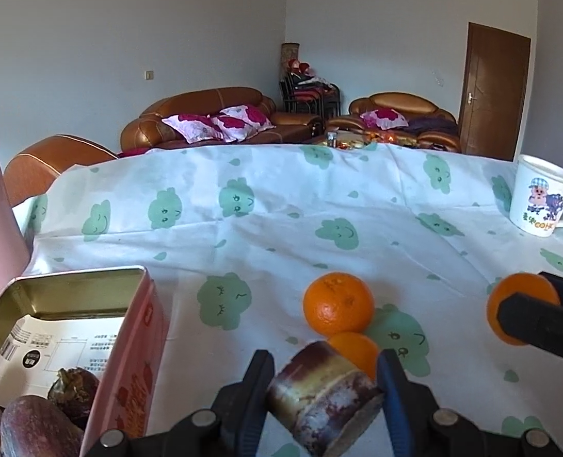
The camera is separated from the oranges near (338, 303) by 0.18 metres.
The distance between the lens and the point at (405, 55) is 3.59 metres.
The depth of the point at (346, 52) is 3.91 metres.
The point at (375, 13) is more remote from the camera than the point at (230, 138) by 0.95 metres.
The distance between the camera and the point at (314, 44) comes out to 4.07 metres.
The camera depth at the point at (162, 157) is 0.41 metres.
